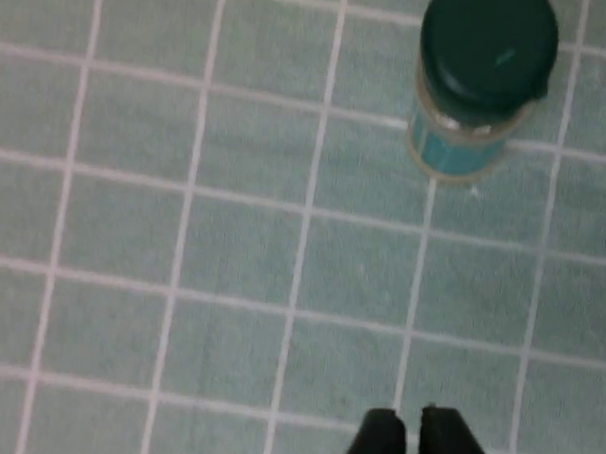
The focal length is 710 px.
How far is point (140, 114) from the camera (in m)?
0.29
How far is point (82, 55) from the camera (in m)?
0.29
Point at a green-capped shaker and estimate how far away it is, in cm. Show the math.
Position in the image: (478, 85)
Opposite edges: (417, 75), (546, 92)
Size in the image = sqrt((546 - 417)**2 + (92 - 75)**2) = 130 px
Physical size ~ 3.5 cm
Distance = focal length * physical size / size in the image = 710 * 3.5 / 130 = 19.1 cm
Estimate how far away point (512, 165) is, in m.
0.29
